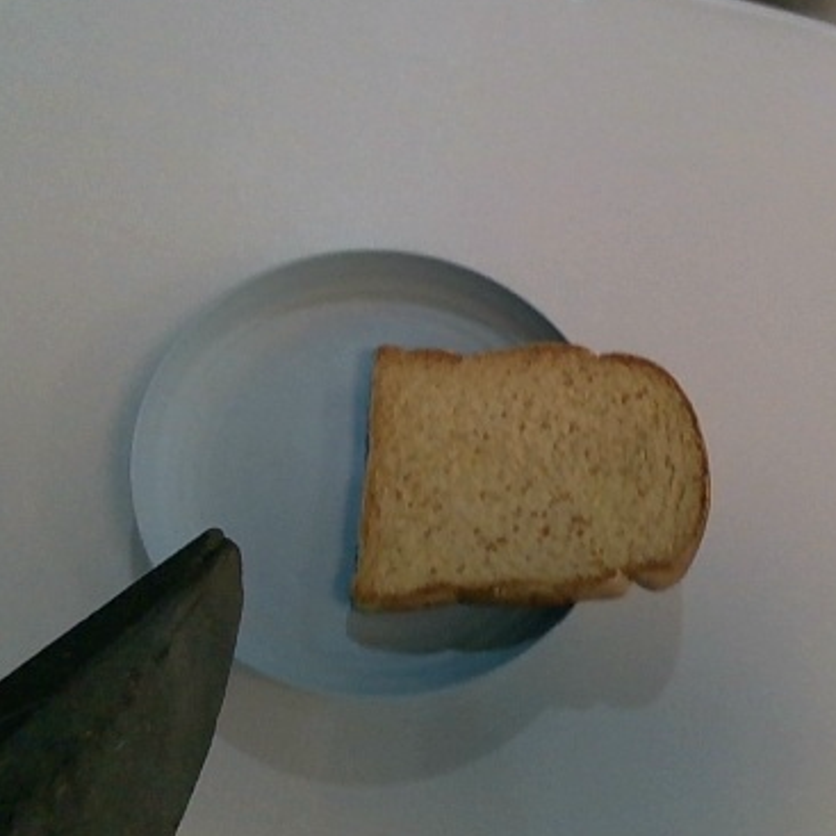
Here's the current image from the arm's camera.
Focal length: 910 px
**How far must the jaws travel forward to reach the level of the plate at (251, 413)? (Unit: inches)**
About 10.0 in.

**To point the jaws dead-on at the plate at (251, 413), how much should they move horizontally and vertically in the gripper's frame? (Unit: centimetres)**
It's 12.7 cm to the left and 13.9 cm down in the gripper's frame.

